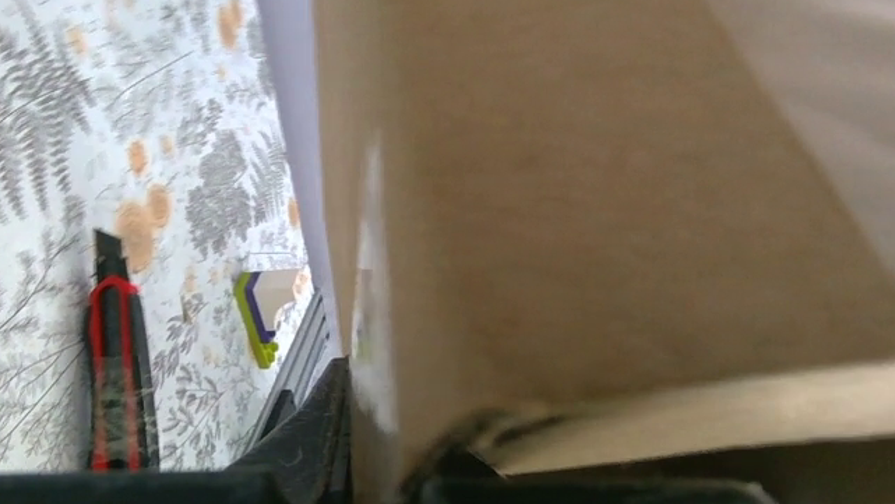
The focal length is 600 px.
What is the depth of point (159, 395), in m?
0.415
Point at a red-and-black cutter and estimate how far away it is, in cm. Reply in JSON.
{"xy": [123, 450], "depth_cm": 32.3}
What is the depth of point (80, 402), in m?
0.331
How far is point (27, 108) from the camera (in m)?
0.305
